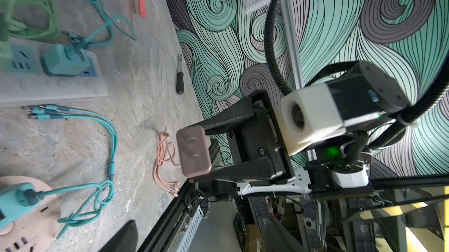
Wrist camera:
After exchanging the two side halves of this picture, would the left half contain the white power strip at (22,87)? No
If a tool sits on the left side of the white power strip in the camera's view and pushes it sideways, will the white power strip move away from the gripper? No
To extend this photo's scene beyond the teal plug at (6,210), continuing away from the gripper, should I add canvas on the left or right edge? Left
